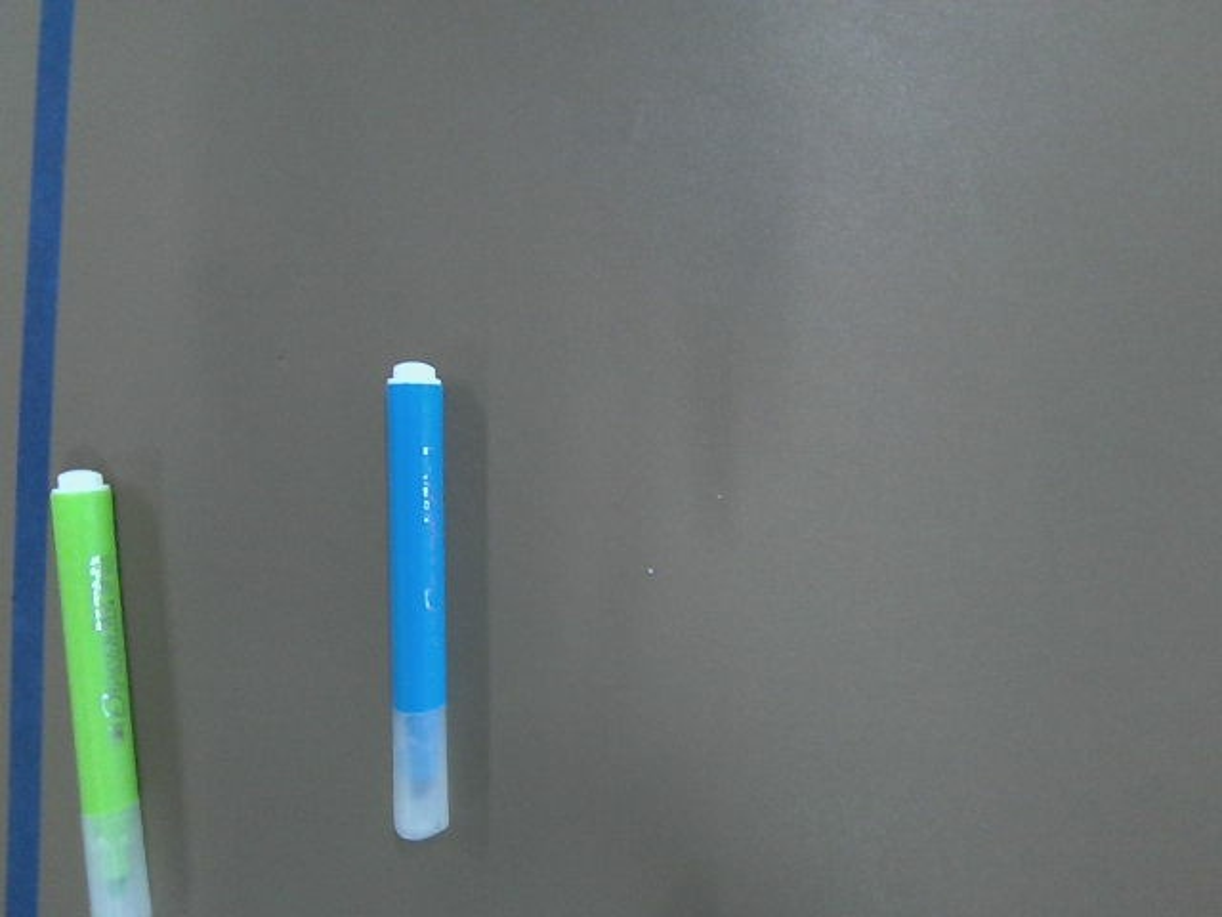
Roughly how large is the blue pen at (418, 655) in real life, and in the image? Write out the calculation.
Actual size ≈ 13.5 cm
Opposite edges: (413, 362), (422, 837)
Size in the image = √((422 − 413)² + (837 − 362)²) = 475 px
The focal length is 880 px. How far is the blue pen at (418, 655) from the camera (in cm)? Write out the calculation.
Depth = focal length × actual size ÷ size in the image = 880 × 13.5 ÷ 475 = 25.0 cm
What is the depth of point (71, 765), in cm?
26.1
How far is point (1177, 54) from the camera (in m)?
0.25
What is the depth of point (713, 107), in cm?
25.3
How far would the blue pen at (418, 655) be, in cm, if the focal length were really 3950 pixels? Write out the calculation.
Depth = focal length × actual size ÷ size in the image = 3950 × 13.5 ÷ 475 = 112.3 cm
